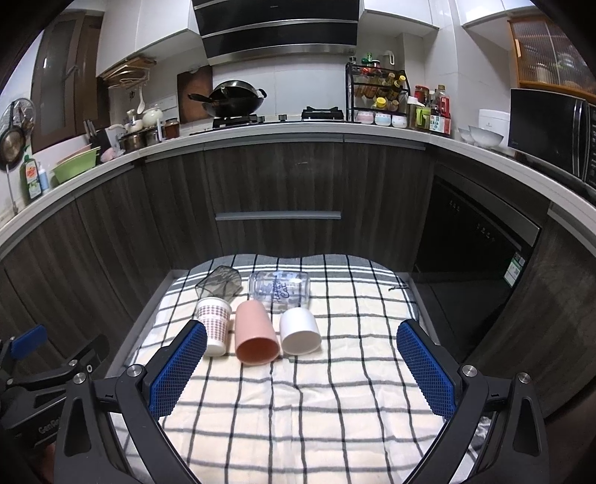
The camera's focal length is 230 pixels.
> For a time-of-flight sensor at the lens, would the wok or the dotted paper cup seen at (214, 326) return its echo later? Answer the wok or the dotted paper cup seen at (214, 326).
the wok
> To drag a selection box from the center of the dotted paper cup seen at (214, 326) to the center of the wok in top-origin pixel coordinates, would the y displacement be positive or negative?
negative
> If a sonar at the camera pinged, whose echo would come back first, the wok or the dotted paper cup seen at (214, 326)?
the dotted paper cup
